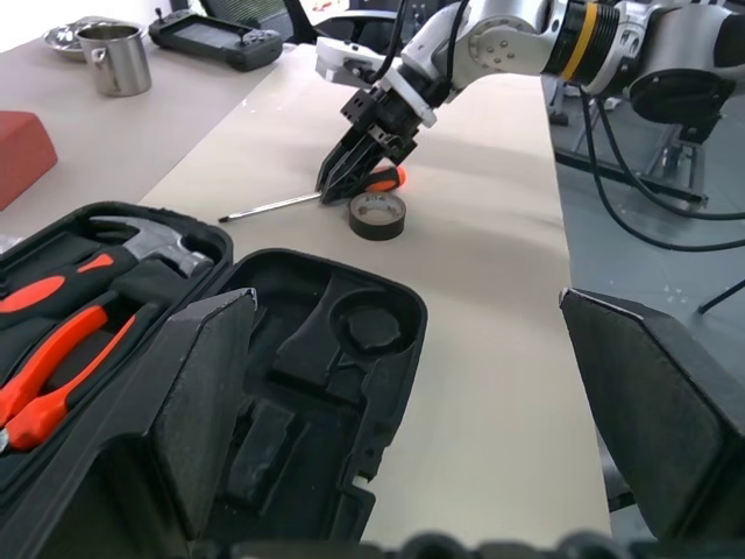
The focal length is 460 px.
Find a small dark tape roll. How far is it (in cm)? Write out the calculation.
Pixel: (376, 212)
Endpoints: (349, 216), (404, 216)
Size in the image = 404 − 349 = 55 px
Physical size ≈ 4.7 cm
Depth = focal length × physical size ÷ size in the image = 460 × 4.7 ÷ 55 = 39.3 cm
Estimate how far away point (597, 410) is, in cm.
8.6
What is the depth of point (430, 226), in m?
0.416
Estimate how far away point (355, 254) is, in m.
0.383
